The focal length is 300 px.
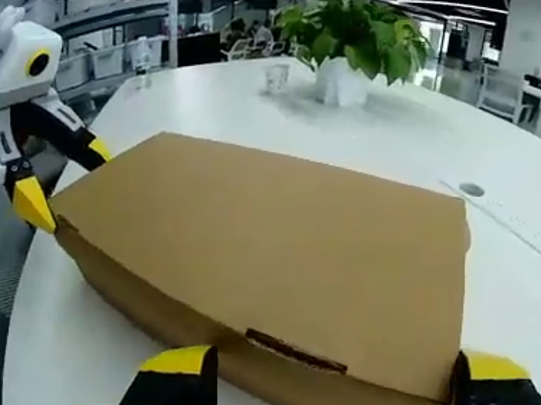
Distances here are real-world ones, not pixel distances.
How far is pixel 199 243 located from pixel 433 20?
6674mm

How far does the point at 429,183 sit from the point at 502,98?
2.99 metres

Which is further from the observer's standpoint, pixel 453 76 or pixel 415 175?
pixel 453 76

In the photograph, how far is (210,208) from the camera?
175mm

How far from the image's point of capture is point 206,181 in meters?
0.20

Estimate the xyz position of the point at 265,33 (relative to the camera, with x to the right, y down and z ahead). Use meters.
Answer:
(-0.248, -3.404, 5.509)

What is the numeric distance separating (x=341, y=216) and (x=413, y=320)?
0.07 m

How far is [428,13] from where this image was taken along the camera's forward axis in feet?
15.35

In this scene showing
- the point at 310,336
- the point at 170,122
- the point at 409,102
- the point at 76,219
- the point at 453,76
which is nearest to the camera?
the point at 310,336

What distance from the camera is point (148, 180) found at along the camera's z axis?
21.1cm

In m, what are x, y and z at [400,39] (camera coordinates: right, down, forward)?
(0.273, -0.373, 0.567)

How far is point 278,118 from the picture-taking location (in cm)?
63.8

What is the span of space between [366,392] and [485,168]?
0.51m

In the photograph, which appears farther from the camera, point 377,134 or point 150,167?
point 377,134

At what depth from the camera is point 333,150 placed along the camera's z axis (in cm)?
48.8

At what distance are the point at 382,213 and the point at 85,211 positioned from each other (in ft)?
0.63

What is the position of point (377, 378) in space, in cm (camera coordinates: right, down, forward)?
(3.3, 5.9, 8.4)

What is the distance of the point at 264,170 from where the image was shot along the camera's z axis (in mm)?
211

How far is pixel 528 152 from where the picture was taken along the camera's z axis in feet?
1.71

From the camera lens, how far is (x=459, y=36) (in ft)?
14.46

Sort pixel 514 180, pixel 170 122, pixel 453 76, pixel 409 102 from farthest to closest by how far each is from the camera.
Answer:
pixel 453 76, pixel 409 102, pixel 170 122, pixel 514 180

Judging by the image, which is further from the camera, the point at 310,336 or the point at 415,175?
the point at 415,175

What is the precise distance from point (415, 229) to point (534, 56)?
555.6cm
